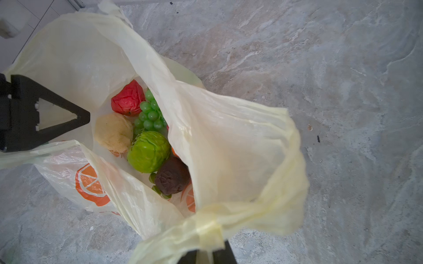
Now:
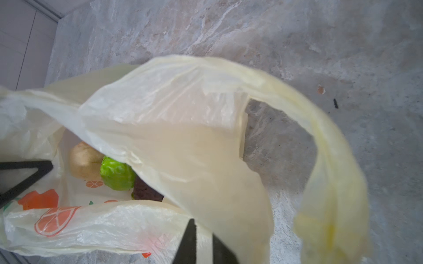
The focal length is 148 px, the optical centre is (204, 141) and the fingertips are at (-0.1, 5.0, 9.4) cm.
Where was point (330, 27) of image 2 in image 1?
[318, 88]
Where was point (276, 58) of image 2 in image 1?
[282, 99]
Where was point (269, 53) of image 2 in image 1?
[277, 94]
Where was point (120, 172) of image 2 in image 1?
[148, 157]
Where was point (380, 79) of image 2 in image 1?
[345, 129]
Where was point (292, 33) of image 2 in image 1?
[293, 85]
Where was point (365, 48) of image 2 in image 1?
[338, 107]
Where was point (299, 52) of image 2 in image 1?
[297, 98]
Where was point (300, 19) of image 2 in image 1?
[300, 77]
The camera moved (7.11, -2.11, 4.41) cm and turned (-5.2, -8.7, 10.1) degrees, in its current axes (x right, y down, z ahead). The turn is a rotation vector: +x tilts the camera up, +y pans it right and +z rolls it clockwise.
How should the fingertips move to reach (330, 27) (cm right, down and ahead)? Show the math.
Same point in image 1: (318, 88)
Lens distortion: small
With the camera's turn undone = (318, 88) rotated by (5.2, 8.7, -10.1) degrees = (351, 38)
Parallax in x = 351 − 330 = 21 px
Pixels from centre = 351 − 204 = 147 px
Depth = (focal length × move right − pixels from centre × move ahead) ÷ parallax = (148 × 7.11 − 147 × 4.41) ÷ 21 = (1052.28 − 648.27) ÷ 21 = 404.01 ÷ 21 = 19.2 cm
Right of the camera ≈ 16.4 cm
Down from the camera ≈ -13.9 cm
From the fingertips = (right, down, depth) − fingertips = (16.4, -13.9, 19.2) − (-0.1, 5.0, 9.4) = (16.5, -18.9, 9.8) cm
If I closed now, would that point be between the fingertips? no
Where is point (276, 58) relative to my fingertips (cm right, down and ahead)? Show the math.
Same point in image 1: (282, 99)
Lens distortion: small
With the camera's turn undone = (282, 99) rotated by (5.2, 8.7, -10.1) degrees = (306, 62)
Parallax in x = 306 − 276 = 30 px
Pixels from centre = 306 − 204 = 102 px
Depth = (focal length × move right − pixels from centre × move ahead) ÷ parallax = (148 × 7.11 − 102 × 4.41) ÷ 30 = (1052.28 − 449.82) ÷ 30 = 602.46 ÷ 30 = 20.1 cm
Right of the camera ≈ 9.8 cm
Down from the camera ≈ -10.6 cm
From the fingertips = (right, down, depth) − fingertips = (9.8, -10.6, 20.1) − (-0.1, 5.0, 9.4) = (9.9, -15.6, 10.7) cm
If I closed now, would that point be between the fingertips? no
